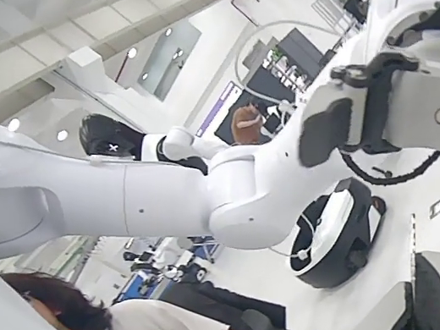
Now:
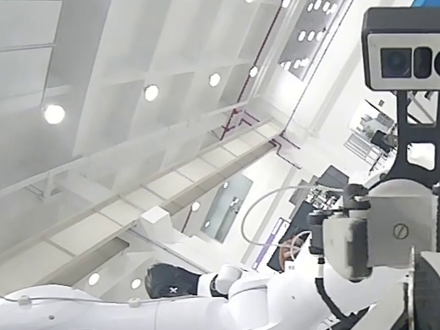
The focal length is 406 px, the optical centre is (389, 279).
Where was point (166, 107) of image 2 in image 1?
out of view
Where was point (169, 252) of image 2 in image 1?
[102, 104]
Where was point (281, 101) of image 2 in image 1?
out of view
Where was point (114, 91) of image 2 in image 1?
out of view
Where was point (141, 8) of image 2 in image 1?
out of view
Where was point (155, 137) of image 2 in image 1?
out of view
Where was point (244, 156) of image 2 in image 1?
out of view
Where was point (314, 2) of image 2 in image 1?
out of view
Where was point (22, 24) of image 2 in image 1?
out of view
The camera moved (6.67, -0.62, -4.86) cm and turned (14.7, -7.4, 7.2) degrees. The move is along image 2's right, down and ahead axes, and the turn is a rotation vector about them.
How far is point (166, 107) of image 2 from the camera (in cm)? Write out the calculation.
In image 1: out of view, so can't triangulate
Depth ≈ 500.0 cm
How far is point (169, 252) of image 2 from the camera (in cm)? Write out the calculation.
In image 1: (102, 104)
Lens distortion: too large to triangulate
Depth ≈ 494.4 cm
